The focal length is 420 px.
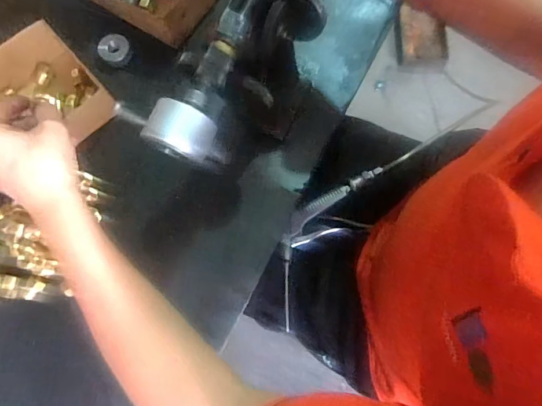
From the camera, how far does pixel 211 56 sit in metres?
0.318

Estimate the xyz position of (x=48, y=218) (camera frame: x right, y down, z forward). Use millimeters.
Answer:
(-165, 11, 318)

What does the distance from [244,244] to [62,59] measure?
12.36 inches

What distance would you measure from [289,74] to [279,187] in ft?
0.445

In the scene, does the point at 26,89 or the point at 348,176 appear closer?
the point at 26,89

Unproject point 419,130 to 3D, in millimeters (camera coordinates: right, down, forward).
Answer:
(413, -200, 1164)

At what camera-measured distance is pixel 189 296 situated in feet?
1.462

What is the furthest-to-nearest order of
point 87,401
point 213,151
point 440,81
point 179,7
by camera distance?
point 440,81
point 179,7
point 87,401
point 213,151

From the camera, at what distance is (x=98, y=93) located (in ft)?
1.484

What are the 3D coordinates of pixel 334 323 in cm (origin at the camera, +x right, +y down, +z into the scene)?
(8.7, 16.4, 57.1)

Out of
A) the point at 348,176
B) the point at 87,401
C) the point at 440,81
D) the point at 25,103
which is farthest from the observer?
the point at 440,81

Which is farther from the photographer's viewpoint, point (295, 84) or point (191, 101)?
point (295, 84)

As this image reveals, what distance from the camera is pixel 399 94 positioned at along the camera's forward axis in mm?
1173

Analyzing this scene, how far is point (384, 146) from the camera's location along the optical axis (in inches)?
23.93

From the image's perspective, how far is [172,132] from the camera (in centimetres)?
29.0

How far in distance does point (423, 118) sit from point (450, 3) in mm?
829

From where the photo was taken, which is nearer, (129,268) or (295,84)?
(129,268)

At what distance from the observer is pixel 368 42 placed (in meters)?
0.513

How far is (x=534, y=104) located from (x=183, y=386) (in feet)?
0.999

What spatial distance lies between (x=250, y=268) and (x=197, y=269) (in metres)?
0.057

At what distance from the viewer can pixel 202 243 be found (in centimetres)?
46.3

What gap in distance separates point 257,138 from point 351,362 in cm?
32.2

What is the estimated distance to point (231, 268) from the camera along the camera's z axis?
46.3 cm
